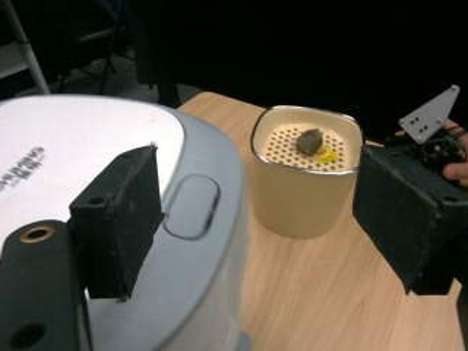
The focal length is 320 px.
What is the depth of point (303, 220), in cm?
41.8
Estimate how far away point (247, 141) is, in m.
0.625
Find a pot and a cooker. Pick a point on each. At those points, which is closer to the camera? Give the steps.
Pot: pixel (300, 198), depth ~ 39.1 cm
Cooker: pixel (37, 168), depth ~ 17.0 cm
Comparison: 17.0 < 39.1
Answer: cooker
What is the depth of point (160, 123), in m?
0.201
